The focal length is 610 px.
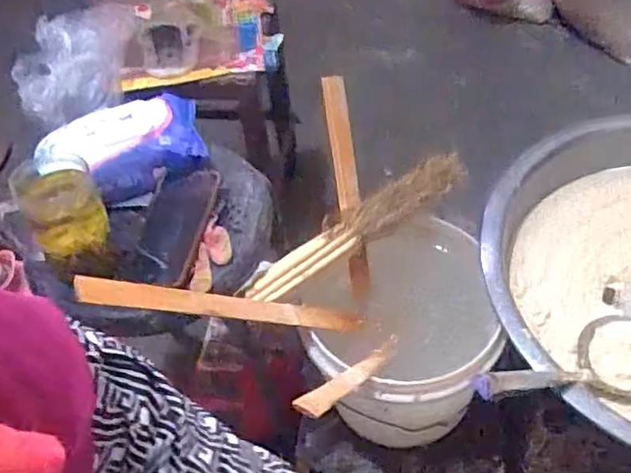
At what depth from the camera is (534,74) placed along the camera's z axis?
165.6 centimetres

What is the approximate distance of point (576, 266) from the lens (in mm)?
814

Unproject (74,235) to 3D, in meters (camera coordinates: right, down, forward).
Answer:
(-0.258, -0.001, 0.675)

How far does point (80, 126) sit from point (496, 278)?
1.856 ft

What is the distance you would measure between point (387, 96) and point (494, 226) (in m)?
1.059

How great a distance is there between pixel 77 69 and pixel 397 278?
55.9 cm

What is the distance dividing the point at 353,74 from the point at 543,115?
0.562m

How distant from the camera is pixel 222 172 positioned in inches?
31.05

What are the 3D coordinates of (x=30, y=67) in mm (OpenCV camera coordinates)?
(-465, -278, 1028)

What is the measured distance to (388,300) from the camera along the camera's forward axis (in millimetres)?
849

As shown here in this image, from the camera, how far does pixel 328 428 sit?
2.860ft

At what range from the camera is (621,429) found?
606mm

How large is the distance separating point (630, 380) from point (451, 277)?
0.822 feet

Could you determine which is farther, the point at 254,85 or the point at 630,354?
the point at 254,85

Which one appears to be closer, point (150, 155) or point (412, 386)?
point (412, 386)

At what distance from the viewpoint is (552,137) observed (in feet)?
2.996

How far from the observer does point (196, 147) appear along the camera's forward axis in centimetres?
76.5

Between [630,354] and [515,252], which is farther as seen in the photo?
[515,252]

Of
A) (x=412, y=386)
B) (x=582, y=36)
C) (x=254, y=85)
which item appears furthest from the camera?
(x=582, y=36)

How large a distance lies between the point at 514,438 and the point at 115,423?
2.130 ft

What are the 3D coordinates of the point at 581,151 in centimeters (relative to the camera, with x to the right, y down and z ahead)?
(40.6, -12.9, 90.0)

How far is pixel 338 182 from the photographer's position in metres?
0.804

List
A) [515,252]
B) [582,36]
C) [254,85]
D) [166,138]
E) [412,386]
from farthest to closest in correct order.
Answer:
[582,36] → [254,85] → [515,252] → [166,138] → [412,386]
